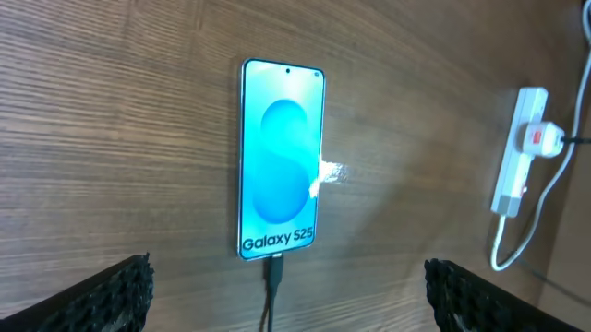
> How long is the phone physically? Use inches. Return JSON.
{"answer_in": 5.6}
